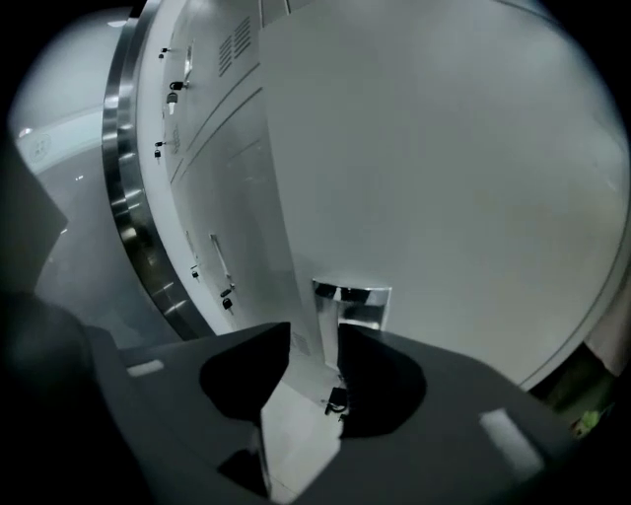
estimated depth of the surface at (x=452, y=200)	60 millimetres
